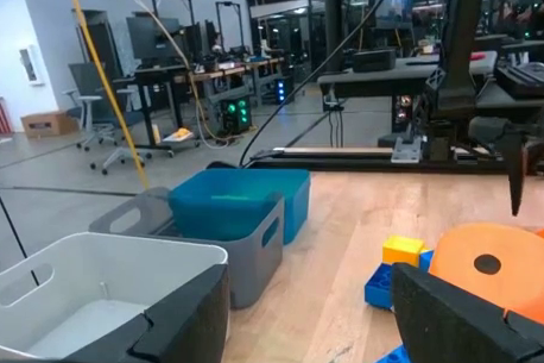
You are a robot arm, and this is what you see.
Before grasping, the arm should get the orange soft die at (497,260) into the image centre. Should the camera yaw left or right?

right

Reading the photo left to right like a line of English text, do you come to the orange soft die at (497,260) after or before the photo's centre?

after

